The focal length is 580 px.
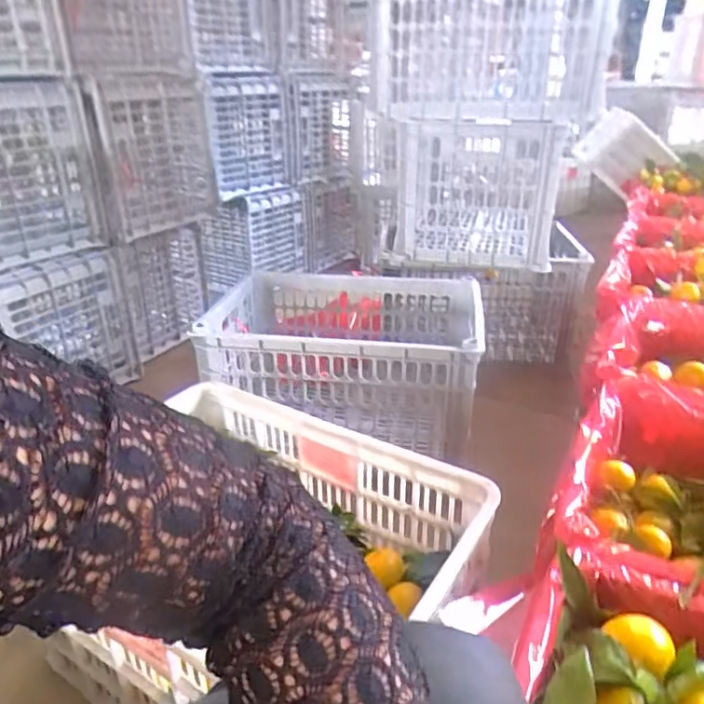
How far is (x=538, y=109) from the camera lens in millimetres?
1449

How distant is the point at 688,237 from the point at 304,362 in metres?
1.340

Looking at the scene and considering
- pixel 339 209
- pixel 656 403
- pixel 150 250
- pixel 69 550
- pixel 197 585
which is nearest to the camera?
pixel 69 550

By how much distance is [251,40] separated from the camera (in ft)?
6.744

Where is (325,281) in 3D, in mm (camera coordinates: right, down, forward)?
(-58, -152, 1259)

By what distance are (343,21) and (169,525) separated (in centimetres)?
275.5

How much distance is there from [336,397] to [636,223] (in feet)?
4.203

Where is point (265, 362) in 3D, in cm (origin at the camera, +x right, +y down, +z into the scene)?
(-15.3, 1.9, 103.0)

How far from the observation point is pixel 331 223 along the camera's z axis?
2495 mm

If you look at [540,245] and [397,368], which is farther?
[540,245]

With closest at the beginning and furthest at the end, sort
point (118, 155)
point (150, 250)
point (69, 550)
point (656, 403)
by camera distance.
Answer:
1. point (69, 550)
2. point (656, 403)
3. point (118, 155)
4. point (150, 250)

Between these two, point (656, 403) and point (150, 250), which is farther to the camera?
point (150, 250)

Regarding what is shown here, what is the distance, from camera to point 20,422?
17.3 cm

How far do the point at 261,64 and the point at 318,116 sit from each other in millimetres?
278

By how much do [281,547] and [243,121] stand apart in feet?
6.527

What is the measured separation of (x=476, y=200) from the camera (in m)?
1.466

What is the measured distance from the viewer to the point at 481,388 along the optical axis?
57.04 inches

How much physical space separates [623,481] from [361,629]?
57.8 centimetres

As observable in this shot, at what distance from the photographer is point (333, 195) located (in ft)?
7.691

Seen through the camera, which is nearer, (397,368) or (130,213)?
(397,368)

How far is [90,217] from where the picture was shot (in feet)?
4.484

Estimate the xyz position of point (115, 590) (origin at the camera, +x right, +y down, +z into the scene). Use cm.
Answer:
(-8.2, 8.3, 20.2)

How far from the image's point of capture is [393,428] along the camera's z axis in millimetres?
1058
